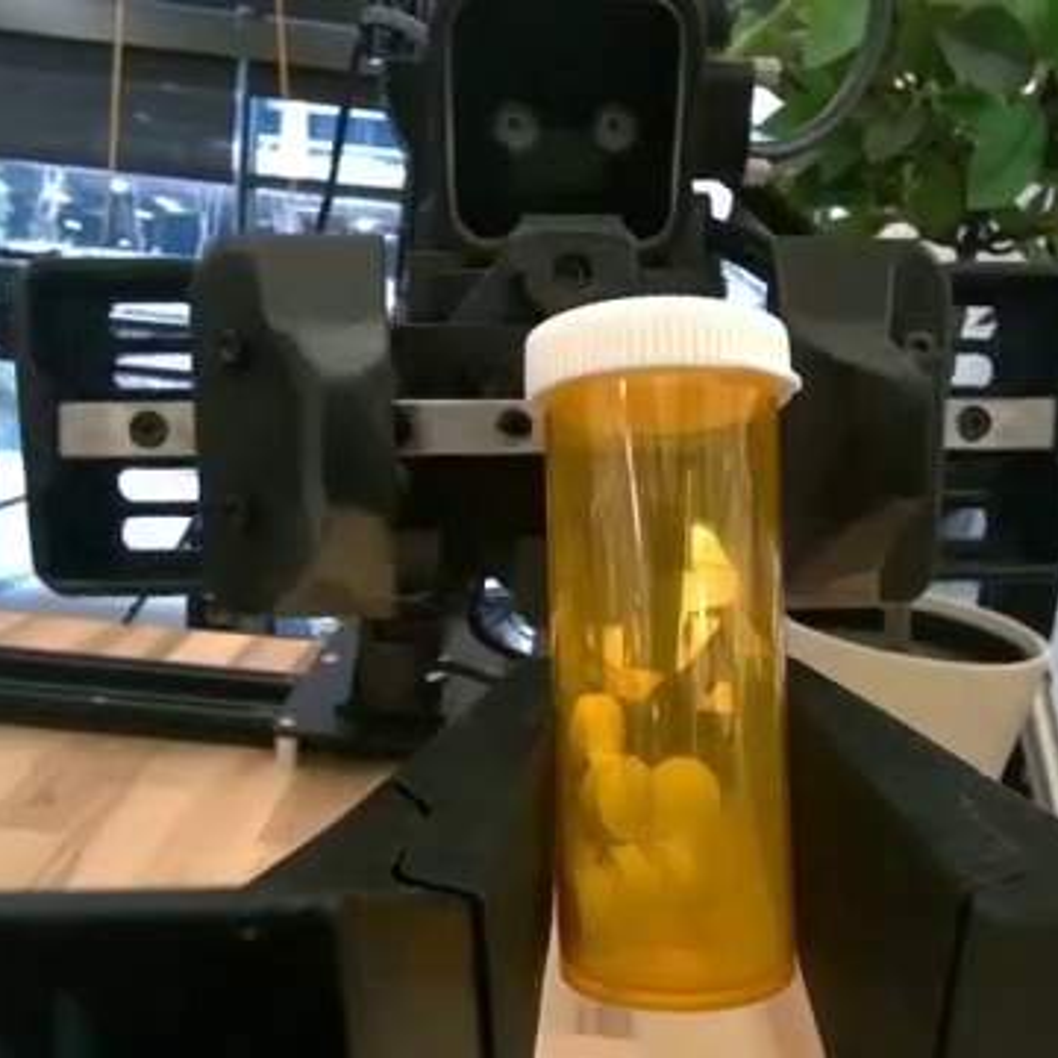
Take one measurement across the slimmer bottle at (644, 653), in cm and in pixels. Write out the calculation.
Real size ≈ 2.2 cm
Edges: (553, 653), (780, 653)
Size in the image = 780 − 553 = 227 px
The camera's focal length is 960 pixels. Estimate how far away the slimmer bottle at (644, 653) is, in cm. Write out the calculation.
Depth = focal length × real size / size in the image = 960 × 2.2 / 227 = 9.3 cm
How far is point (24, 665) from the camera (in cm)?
59.6
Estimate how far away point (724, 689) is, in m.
0.087
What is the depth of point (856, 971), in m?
0.076
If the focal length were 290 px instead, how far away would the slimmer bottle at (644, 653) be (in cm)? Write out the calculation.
Depth = focal length × real size / size in the image = 290 × 2.2 / 227 = 2.8 cm
